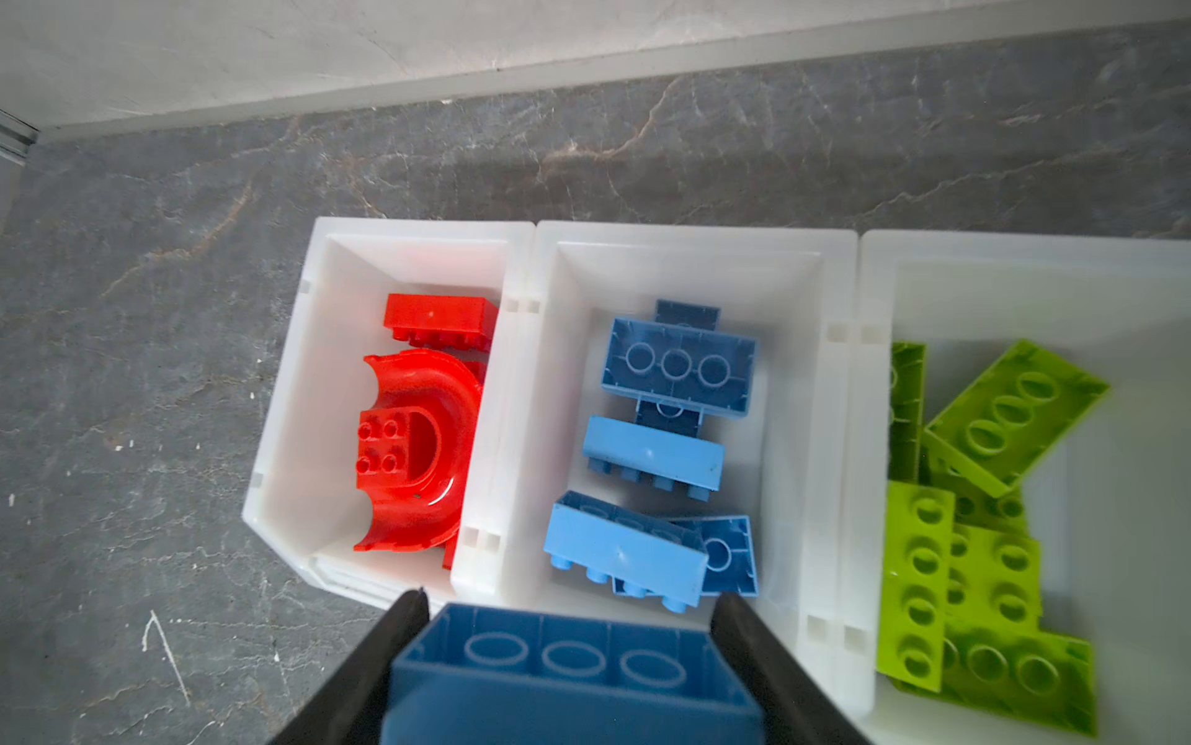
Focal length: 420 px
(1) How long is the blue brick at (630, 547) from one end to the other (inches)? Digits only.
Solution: 2.5
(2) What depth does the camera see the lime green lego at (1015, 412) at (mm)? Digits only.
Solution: 170
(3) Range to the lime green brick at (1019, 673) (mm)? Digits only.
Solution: 160
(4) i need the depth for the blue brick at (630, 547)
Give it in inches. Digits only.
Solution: 6.5
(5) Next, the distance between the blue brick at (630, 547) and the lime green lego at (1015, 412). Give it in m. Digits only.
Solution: 0.166
